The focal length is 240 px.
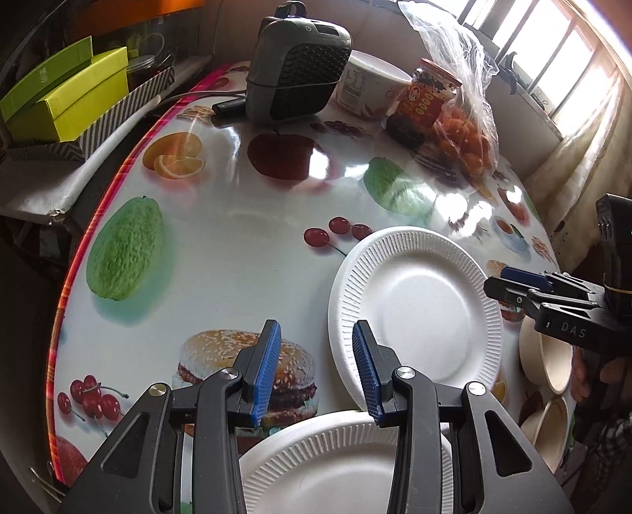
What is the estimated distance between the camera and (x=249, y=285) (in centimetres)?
16.3

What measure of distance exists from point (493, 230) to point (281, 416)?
353mm

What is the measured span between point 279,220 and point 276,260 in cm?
3.7

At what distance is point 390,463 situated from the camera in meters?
0.124

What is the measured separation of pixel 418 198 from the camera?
25.5cm

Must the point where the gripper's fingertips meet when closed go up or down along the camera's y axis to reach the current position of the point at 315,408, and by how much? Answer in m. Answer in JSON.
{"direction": "down", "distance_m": 0.057}

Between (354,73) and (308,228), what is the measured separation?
0.823ft

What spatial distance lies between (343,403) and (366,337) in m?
0.074

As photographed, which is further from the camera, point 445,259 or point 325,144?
point 325,144

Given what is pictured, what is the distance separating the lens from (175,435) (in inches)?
2.13

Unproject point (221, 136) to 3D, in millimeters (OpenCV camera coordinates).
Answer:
(-100, -138, 220)

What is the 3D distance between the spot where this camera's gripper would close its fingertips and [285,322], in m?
0.034

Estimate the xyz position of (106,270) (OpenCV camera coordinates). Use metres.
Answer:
(-0.159, 0.004, 0.134)

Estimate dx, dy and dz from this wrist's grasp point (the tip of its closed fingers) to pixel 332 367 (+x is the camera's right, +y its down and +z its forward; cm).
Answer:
(1.2, 3.3, 2.2)

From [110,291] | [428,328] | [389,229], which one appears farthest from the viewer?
[389,229]

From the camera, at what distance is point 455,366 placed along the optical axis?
16.6cm

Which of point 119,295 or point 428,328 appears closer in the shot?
point 119,295

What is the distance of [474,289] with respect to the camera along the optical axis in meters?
0.197

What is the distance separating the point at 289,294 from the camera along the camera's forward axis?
0.549ft

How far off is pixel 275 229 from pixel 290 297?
0.185 feet

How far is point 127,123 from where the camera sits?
220 mm

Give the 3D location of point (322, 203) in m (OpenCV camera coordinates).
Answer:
(0.007, -0.055, 0.211)

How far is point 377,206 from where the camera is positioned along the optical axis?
0.227 m

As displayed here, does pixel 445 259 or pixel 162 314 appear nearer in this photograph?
pixel 162 314

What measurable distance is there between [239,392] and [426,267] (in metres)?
0.185

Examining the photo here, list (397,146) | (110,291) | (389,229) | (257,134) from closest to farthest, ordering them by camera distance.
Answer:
(110,291) → (389,229) → (257,134) → (397,146)

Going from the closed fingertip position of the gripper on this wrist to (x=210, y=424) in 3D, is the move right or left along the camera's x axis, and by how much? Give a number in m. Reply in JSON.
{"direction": "left", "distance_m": 0.029}
